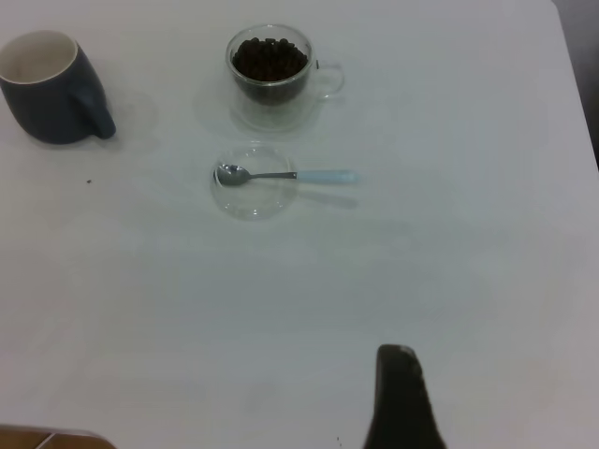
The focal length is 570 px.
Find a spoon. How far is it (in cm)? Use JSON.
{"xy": [231, 175], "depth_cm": 57.0}
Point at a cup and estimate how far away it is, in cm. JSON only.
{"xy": [51, 86], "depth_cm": 53.1}
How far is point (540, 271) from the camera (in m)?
0.513
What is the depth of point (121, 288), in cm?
51.1
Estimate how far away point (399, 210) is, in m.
0.549
